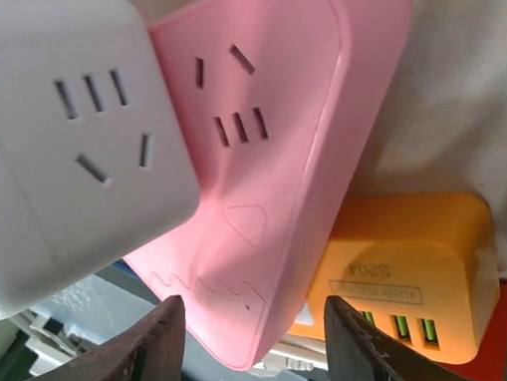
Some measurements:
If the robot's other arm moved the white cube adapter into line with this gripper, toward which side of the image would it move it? right
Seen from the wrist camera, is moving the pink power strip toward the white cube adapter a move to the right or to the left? left
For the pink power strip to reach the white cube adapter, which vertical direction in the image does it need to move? down
